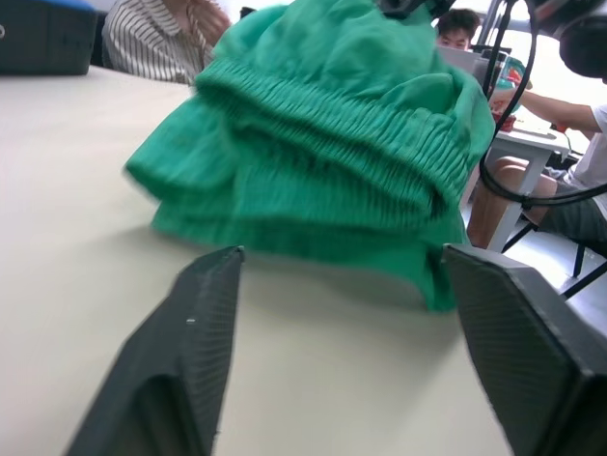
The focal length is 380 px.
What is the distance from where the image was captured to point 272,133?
0.644ft

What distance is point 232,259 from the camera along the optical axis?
91mm

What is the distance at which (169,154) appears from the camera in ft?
0.739

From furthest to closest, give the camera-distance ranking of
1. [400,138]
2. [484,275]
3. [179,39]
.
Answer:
1. [179,39]
2. [400,138]
3. [484,275]

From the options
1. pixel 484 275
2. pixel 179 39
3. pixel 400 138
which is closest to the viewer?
pixel 484 275

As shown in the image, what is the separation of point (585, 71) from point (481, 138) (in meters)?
0.257

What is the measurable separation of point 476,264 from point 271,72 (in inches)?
6.42

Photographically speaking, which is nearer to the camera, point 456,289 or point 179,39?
point 456,289

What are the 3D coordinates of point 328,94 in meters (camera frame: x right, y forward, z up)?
(0.013, 0.193, 0.068)

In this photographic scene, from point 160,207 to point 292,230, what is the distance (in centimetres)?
8.3

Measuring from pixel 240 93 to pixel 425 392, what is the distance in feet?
0.555

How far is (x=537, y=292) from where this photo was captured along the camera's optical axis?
0.222 feet

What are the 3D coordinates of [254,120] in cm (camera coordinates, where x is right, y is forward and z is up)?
(-2.6, 19.8, 5.6)

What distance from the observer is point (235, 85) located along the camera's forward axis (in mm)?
198

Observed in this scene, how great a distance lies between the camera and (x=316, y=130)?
18.6 centimetres

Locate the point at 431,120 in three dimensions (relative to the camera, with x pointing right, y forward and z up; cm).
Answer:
(6.1, 18.1, 5.1)

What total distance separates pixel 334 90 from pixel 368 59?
25mm

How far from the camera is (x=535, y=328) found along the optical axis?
0.206 feet

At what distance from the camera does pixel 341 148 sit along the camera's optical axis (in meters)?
0.182

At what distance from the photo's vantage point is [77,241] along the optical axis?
0.204 meters

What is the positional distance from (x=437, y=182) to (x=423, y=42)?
0.099 metres

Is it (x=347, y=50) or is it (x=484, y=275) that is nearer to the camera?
(x=484, y=275)

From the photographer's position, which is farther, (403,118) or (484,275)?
(403,118)
